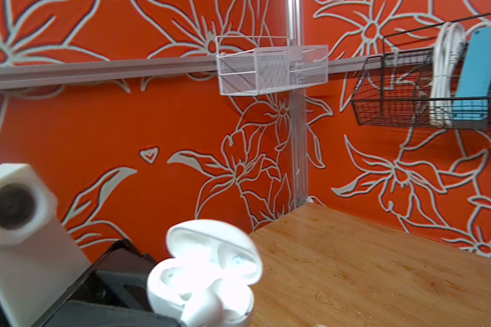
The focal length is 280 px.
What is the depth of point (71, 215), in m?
0.551
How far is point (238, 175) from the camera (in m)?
0.808
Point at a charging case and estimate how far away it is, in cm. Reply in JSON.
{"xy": [212, 270], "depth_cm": 13.1}
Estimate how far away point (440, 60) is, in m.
0.505
